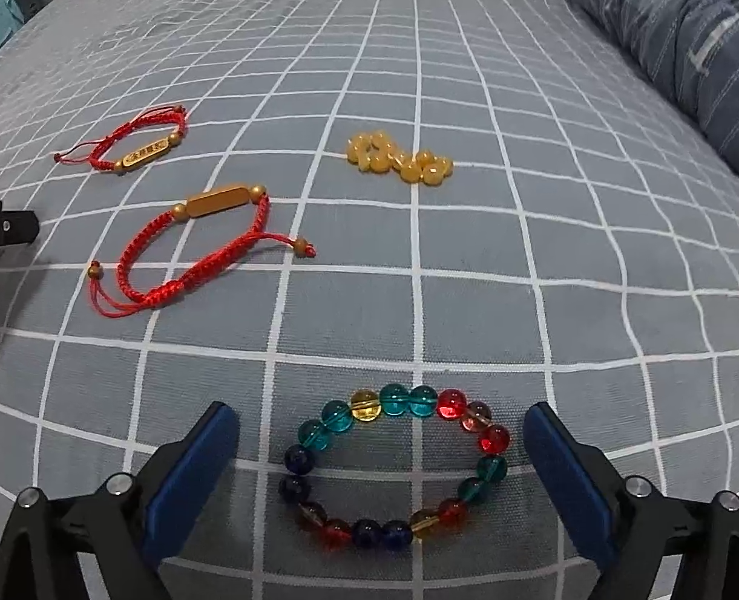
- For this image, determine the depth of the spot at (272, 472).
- The distance between the lens and the spot at (272, 472) is 0.106 metres.
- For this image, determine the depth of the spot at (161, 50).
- The distance between the lens and the spot at (161, 50) is 0.291 metres.
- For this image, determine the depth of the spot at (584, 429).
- The distance between the lens and the spot at (584, 429) is 0.113 metres.
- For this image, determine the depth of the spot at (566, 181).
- The distance between the lens and the spot at (566, 181) is 0.179 metres.
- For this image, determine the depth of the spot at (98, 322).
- The distance between the lens and the spot at (98, 322) is 0.124 metres.
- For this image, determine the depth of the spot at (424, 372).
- The distance between the lens and the spot at (424, 372) is 0.124 metres.
